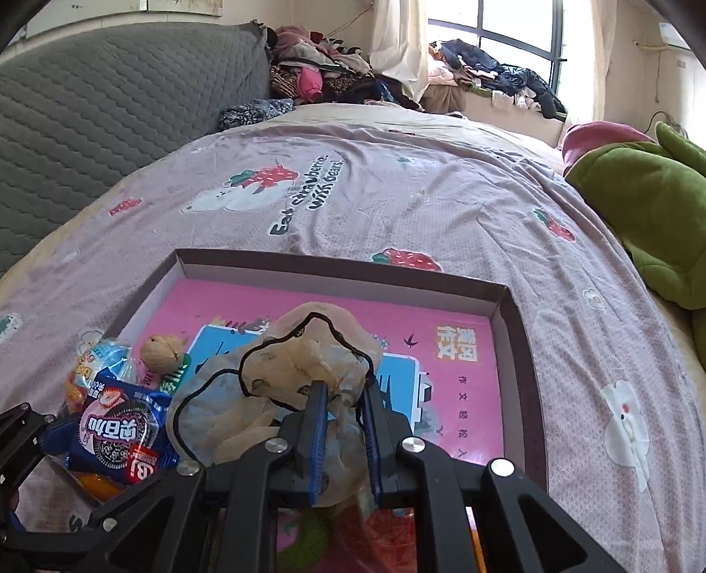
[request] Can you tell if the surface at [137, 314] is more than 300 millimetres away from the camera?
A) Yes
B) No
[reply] B)
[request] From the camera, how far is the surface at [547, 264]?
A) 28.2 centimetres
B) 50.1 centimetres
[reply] A)
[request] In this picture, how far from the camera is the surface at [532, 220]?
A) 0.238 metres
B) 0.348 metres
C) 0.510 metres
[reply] B)
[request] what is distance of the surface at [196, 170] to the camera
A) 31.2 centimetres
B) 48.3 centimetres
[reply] B)
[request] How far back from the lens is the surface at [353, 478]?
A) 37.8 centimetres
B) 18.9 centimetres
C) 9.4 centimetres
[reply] C)
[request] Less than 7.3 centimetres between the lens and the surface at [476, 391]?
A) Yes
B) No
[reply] B)
